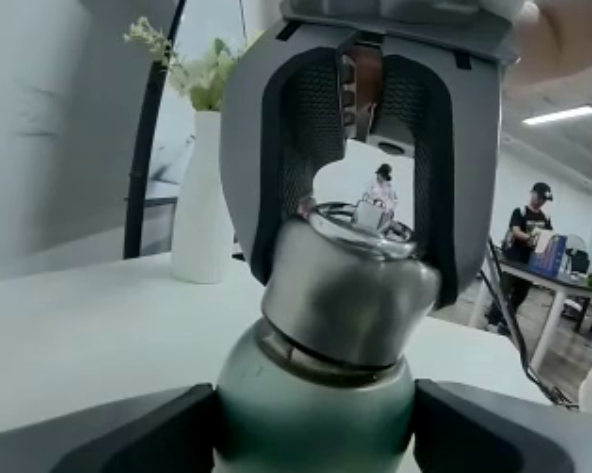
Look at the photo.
2.7 cm — is pixel (404, 272) closer than that to the camera? Yes or no?
No

Tell me by how much pixel (55, 343) is farther from the camera than pixel (344, 100). Use centimeters.
6.3

Please estimate how far pixel (564, 138) lies from pixel (394, 372). Use centimeters.
633.5

Distance of pixel (564, 138) from the lens? Use centimeters.
377.8

Length of the straight line joining pixel (344, 100) and pixel (112, 65)? Use centimeters.
103.0

Please tell me the depth of pixel (394, 372) as seen from the camera. Use centimeters.
8.9

Tell me the distance between the camera and pixel (112, 65). Use centimeters.
77.4

